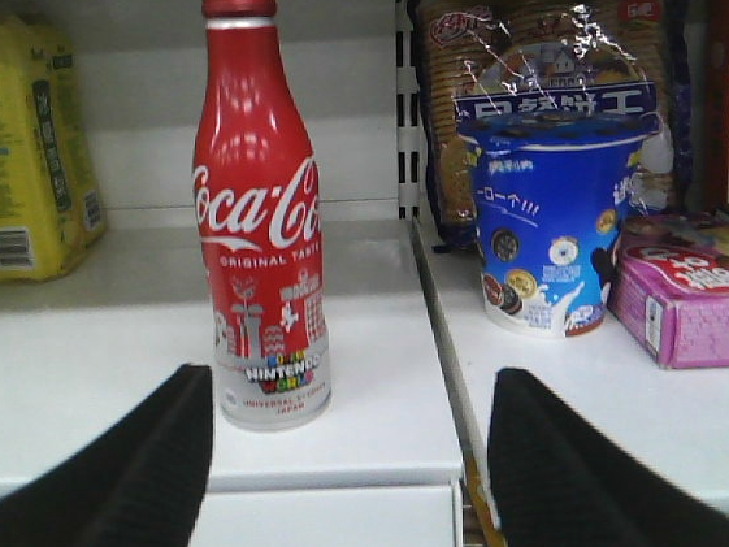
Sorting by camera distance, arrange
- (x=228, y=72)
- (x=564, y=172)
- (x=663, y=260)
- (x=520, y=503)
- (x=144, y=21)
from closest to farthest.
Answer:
1. (x=520, y=503)
2. (x=228, y=72)
3. (x=564, y=172)
4. (x=663, y=260)
5. (x=144, y=21)

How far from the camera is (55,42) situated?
48.6cm

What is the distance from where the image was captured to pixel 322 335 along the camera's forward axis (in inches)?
11.40

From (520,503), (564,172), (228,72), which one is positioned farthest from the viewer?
(564,172)

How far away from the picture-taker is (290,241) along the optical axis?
0.26 meters

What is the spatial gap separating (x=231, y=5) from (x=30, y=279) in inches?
12.46

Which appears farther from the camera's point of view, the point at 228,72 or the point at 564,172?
the point at 564,172

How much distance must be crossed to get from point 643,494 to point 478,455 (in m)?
0.20

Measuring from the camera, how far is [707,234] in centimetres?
38.7

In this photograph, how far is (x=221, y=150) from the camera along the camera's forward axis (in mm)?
244

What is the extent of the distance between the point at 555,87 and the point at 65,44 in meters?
0.38

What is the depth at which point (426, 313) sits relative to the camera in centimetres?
38.7

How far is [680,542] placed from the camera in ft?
0.22

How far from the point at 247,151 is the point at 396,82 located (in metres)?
0.32

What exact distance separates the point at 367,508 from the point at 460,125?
20.8cm

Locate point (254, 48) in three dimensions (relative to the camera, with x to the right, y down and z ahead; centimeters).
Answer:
(-4.1, -8.4, 23.8)

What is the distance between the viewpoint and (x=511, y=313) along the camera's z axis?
355 millimetres

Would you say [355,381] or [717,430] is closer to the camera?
[717,430]

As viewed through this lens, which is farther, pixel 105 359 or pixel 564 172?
pixel 105 359

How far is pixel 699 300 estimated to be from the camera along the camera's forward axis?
0.30m

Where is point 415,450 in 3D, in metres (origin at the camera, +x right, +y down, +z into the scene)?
(0.021, 0.072, 0.267)

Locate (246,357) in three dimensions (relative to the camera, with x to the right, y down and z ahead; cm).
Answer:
(-5.0, 3.6, 27.2)
